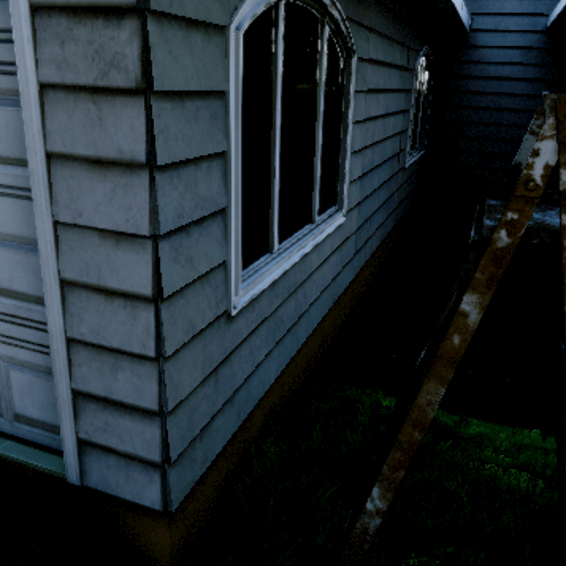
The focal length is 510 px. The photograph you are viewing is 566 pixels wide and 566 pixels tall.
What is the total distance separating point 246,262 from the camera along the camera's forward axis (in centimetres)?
272

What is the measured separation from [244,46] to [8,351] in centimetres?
183

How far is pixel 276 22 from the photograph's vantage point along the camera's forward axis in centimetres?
250

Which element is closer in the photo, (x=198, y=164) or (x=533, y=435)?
(x=198, y=164)

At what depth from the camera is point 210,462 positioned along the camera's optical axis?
2599 mm

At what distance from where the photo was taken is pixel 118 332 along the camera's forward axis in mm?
2072

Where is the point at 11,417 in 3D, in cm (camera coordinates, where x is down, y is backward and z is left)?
(66, -275, 134)

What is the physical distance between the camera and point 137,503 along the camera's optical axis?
7.78 ft

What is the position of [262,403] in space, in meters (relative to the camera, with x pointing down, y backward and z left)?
(0.72, -3.22, 0.11)

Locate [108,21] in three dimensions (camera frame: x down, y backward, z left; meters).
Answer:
(-0.86, -1.63, 0.56)

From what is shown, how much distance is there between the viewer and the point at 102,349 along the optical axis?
2154 millimetres

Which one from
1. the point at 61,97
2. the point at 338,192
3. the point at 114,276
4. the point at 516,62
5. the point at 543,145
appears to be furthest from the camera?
the point at 516,62

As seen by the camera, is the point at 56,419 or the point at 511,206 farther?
the point at 56,419

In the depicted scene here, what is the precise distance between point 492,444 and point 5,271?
2999 mm

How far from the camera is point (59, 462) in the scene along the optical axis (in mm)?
2620

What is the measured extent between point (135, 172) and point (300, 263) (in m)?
1.73

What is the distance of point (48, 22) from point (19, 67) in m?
0.20

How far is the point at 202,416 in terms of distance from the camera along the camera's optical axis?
2.44m

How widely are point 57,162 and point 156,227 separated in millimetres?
450

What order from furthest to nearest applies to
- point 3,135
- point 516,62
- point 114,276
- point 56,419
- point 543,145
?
point 516,62, point 56,419, point 3,135, point 114,276, point 543,145

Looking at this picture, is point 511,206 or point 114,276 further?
point 114,276

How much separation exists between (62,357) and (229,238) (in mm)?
845

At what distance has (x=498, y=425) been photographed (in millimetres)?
3589
